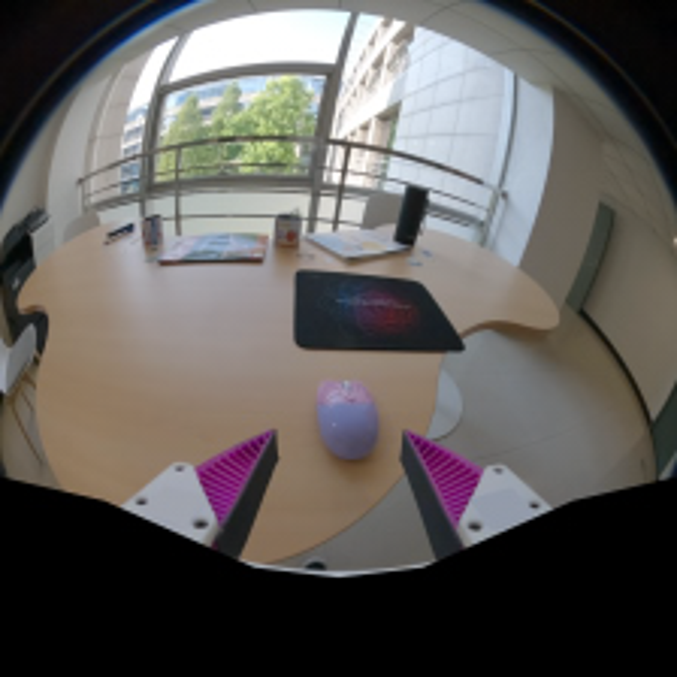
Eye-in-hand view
Which is nearer to us in this shot, the surface at 240,261 or the surface at 367,367? Answer: surface at 367,367
Which is nearer to us in this shot, the surface at 294,491 or the surface at 439,451? Answer: surface at 439,451
Which is nearer to us in this shot, the surface at 279,379 or the surface at 454,228? Answer: surface at 279,379
Tell me the distance from the viewpoint to the surface at 204,385. (in centimetres) Number only. Answer: 29.2
Estimate how far the surface at 279,379 lies from the surface at 367,367 in the physical scene. (in centimetres) Number only. Answer: 12.2
distance from the surface at 439,451 to the surface at 204,385, in centimetres? Number only. Answer: 27.8
